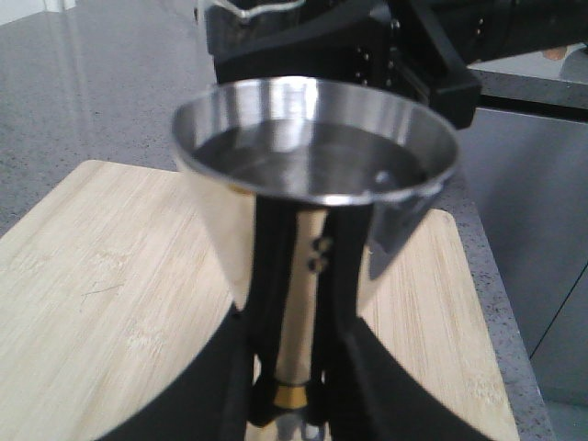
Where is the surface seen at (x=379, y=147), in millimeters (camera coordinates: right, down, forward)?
(19, -12, 101)

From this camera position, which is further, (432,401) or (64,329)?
(64,329)

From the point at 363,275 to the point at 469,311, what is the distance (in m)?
0.21

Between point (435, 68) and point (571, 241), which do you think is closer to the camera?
point (435, 68)

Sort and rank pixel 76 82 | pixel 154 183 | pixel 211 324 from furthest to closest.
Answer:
pixel 76 82 > pixel 154 183 > pixel 211 324

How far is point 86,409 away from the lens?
0.19m

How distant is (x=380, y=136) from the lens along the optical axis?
0.10 metres

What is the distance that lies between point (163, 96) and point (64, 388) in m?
0.38

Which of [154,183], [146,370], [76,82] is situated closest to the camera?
[146,370]

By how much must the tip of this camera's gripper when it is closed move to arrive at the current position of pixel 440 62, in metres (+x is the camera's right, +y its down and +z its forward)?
(0.057, -0.087, 0.061)

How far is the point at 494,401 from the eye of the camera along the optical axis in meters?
0.21

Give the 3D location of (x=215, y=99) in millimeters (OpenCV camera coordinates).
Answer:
(-16, -21, 93)

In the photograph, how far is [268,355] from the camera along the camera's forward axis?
0.08 m

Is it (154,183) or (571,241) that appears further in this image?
(571,241)

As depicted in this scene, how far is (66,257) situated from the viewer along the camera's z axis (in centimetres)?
25.7

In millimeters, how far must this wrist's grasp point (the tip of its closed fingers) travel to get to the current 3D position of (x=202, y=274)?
149

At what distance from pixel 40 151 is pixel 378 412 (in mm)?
397

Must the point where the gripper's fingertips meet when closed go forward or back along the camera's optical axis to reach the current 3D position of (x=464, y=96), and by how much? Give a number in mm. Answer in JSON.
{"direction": "forward", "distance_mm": 54}

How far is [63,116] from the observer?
0.44m

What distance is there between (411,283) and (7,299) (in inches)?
8.47

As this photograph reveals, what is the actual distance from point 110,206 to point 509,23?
0.25m

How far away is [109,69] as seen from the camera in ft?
1.84

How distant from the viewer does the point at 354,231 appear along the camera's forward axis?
2.49 inches

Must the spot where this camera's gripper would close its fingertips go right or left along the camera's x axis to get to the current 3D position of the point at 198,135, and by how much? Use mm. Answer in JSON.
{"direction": "left", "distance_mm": 19}

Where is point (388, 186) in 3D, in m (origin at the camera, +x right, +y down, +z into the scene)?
(0.020, -0.003, 0.099)

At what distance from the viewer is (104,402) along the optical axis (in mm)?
190

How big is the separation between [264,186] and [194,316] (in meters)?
0.16
